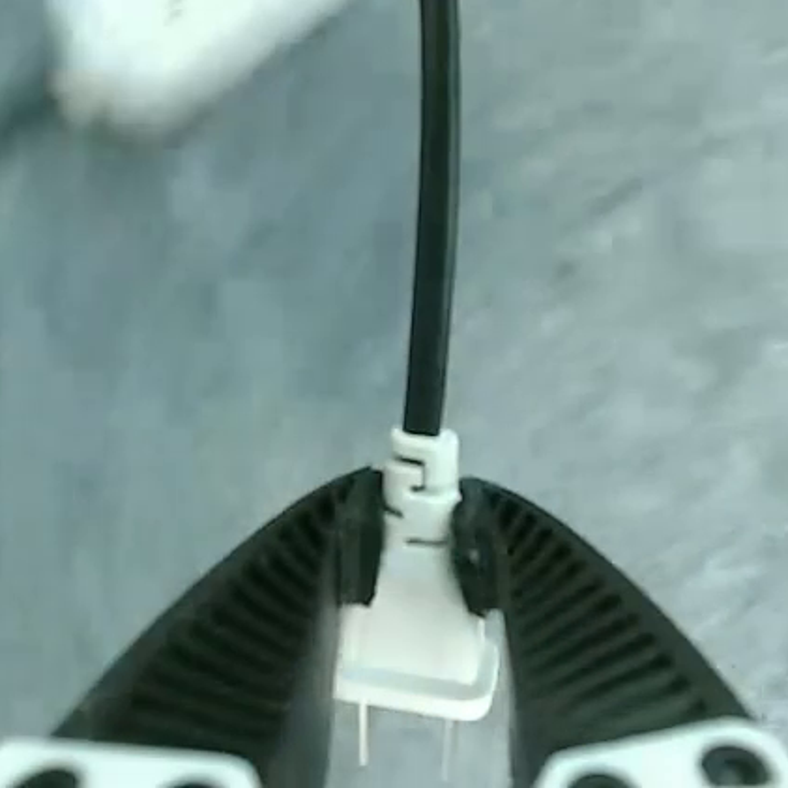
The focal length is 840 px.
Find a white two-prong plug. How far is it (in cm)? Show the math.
Position in the image: (418, 656)
Edges: (413, 712), (443, 433)
Apparent size = sqrt((443 - 413)**2 + (712 - 433)**2) = 281 px
Real size ~ 4.2 cm
Distance from the camera = focal length * real size / apparent size = 840 * 4.2 / 281 = 12.6 cm
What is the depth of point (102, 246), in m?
0.17
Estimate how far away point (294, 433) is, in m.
0.17
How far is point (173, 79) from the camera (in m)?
0.17
